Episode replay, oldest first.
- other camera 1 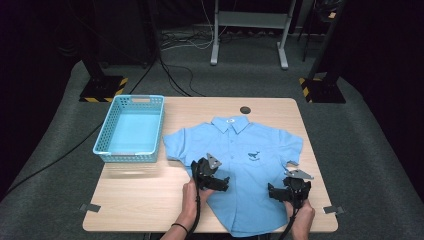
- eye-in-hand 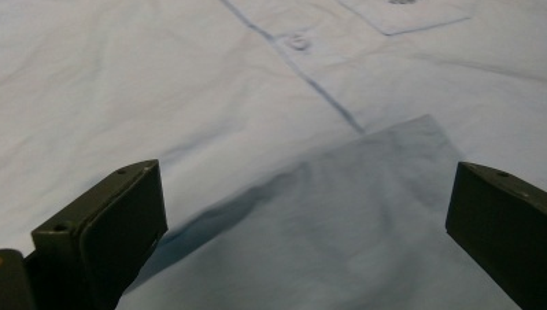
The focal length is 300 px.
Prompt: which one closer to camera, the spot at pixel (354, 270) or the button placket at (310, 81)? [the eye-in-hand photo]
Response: the spot at pixel (354, 270)

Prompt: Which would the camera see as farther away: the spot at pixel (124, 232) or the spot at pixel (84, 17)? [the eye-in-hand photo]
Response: the spot at pixel (84, 17)

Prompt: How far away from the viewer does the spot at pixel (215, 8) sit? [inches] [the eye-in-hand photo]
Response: approximately 6.9in

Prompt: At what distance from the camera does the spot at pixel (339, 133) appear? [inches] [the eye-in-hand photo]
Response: approximately 5.1in

